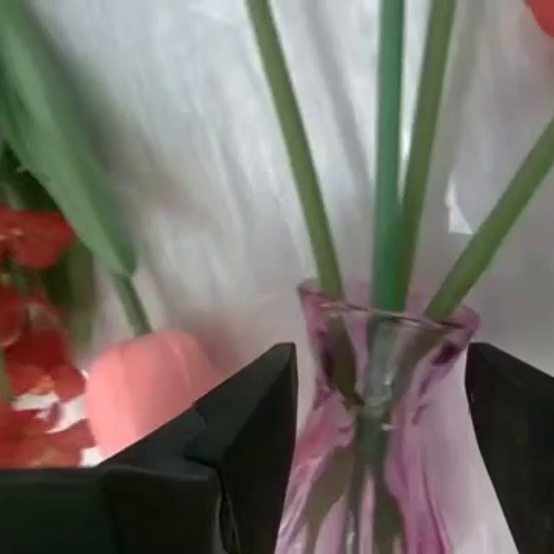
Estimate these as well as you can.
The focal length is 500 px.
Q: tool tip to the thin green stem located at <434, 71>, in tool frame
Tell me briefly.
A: The thin green stem located at <434, 71> is 1.1 cm right, 6.1 cm up and 1.8 cm forward.
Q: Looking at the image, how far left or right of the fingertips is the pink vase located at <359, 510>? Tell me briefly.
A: 0.5 cm left, more or less.
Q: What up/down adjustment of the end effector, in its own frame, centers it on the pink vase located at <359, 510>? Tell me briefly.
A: The pink vase located at <359, 510> is 3.5 cm down.
